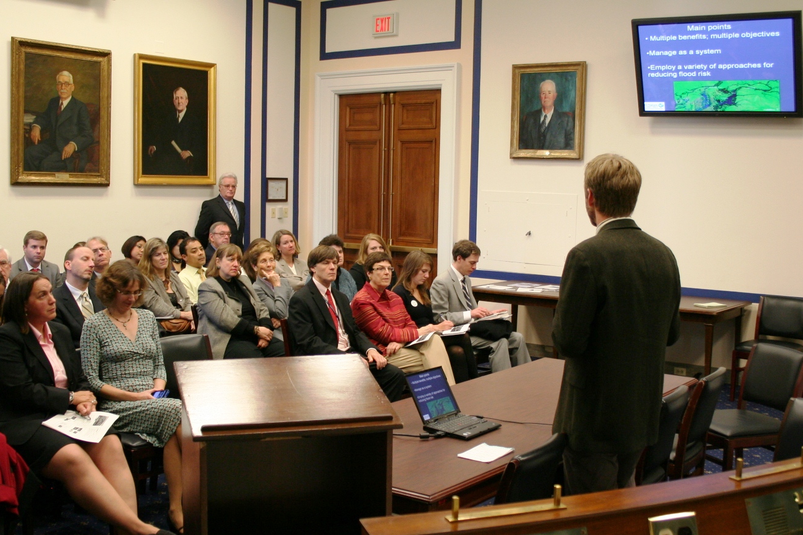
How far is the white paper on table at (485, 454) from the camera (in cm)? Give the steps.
Opposite edges: (457, 455), (514, 449)
Real size ≈ 20.0 cm
Size in the image = √((514 − 457)² + (455 − 449)²) = 57 px
Focal length ≈ 890 px
Depth = focal length × real size / size in the image = 890 × 20.0 / 57 = 312.3 cm
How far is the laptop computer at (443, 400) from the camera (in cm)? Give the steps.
Opposite edges: (408, 374), (473, 437)
Real size ≈ 34.8 cm
Size in the image = √((473 − 408)² + (437 − 374)²) = 91 px
Depth = focal length × real size / size in the image = 890 × 34.8 / 91 = 340.4 cm
